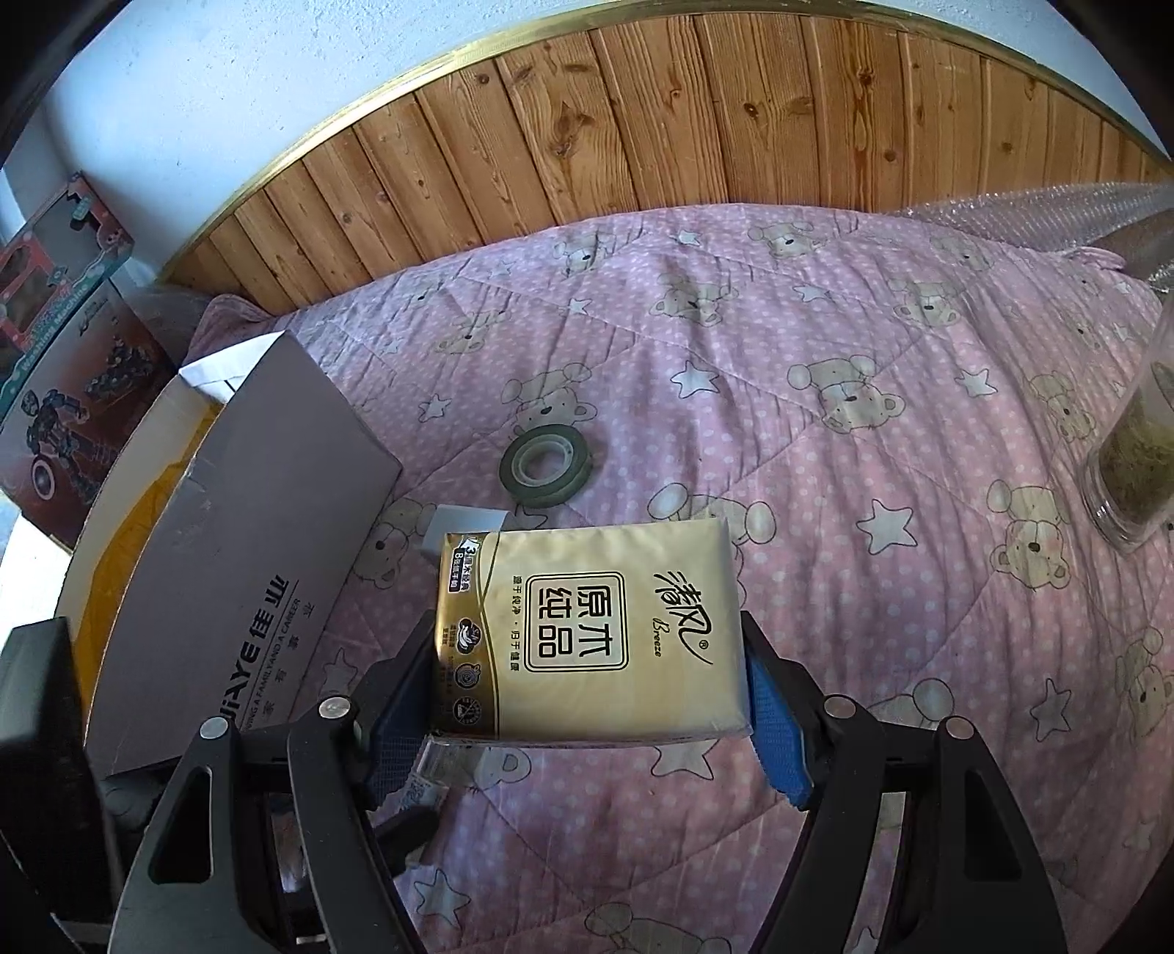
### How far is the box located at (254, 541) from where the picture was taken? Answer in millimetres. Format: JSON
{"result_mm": 172}

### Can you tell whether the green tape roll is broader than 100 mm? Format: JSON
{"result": false}

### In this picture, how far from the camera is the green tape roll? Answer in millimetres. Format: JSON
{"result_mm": 224}

